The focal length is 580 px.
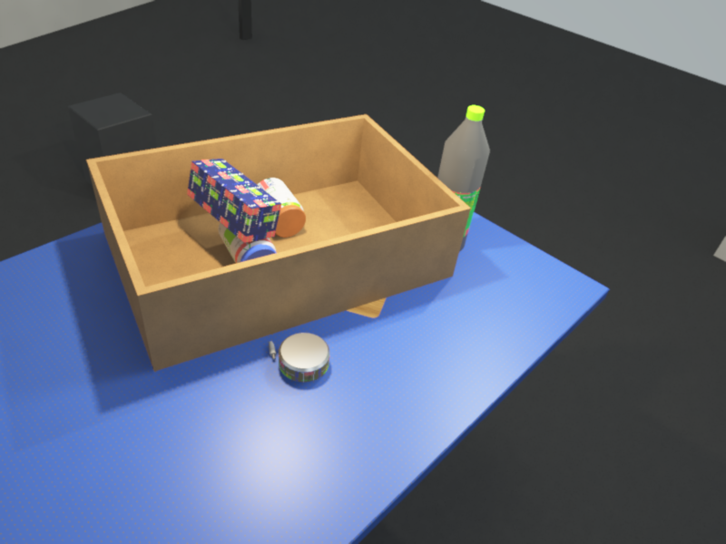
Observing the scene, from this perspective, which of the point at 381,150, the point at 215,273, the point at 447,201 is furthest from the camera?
the point at 381,150

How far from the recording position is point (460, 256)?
1.25m

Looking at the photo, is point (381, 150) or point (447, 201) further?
point (381, 150)

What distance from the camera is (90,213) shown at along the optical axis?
2.54 metres

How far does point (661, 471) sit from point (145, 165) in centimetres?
173.5

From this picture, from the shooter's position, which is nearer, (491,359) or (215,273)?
(215,273)

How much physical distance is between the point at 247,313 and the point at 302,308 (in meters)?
0.10

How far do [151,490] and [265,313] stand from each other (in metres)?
0.32

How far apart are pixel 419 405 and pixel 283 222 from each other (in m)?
0.48

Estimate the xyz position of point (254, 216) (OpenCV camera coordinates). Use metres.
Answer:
(-0.193, -0.100, 1.043)

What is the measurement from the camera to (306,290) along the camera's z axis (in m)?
1.01

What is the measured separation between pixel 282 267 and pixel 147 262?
350 millimetres

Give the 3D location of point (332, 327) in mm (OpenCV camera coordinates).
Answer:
(-55, 101, 1058)

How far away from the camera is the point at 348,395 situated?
3.109ft

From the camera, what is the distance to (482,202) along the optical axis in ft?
9.51

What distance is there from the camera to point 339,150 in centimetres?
135.1

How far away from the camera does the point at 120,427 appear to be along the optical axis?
86.5 centimetres

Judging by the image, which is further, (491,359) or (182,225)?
(182,225)

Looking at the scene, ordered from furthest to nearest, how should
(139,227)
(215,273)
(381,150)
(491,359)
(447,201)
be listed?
1. (381,150)
2. (139,227)
3. (447,201)
4. (491,359)
5. (215,273)

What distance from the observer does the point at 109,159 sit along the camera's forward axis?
3.602 ft

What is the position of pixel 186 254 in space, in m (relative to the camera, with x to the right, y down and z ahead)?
(-0.353, -0.035, 1.168)

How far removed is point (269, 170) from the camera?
128.7 centimetres

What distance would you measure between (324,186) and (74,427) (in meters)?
0.77
